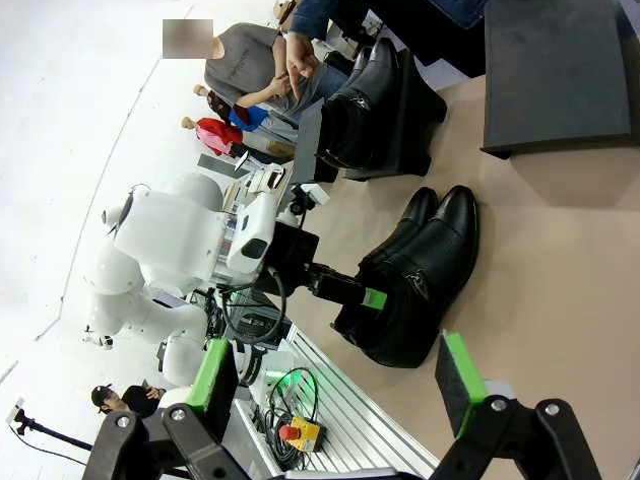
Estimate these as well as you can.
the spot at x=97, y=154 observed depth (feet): 10
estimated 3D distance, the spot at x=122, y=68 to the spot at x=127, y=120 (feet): 2
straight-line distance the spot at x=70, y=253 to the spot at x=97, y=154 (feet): 3
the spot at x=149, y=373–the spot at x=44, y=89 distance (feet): 10
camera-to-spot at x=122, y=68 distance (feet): 10
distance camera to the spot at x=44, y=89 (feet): 9
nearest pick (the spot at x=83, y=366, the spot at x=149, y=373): spot at x=83, y=366
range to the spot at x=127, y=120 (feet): 10
